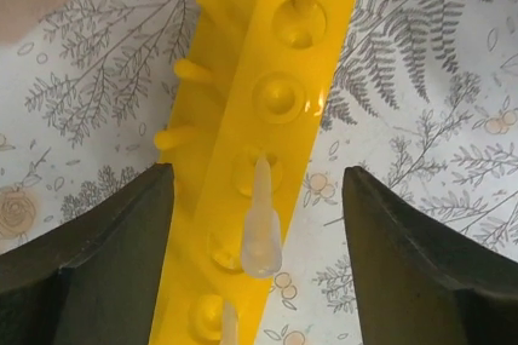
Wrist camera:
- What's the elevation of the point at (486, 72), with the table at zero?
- Its height is 0.0 inches.
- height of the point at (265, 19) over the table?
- Its height is 3.6 inches.
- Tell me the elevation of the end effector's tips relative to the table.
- The drop is 6.0 inches.
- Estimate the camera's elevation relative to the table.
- It's 11.9 inches up.
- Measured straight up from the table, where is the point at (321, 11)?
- It's 3.5 inches up.
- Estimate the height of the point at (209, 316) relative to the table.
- It's 3.6 inches up.
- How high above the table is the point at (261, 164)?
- Its height is 3.7 inches.
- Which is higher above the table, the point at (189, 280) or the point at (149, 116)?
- It's the point at (189, 280).
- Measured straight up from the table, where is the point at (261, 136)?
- Its height is 3.6 inches.
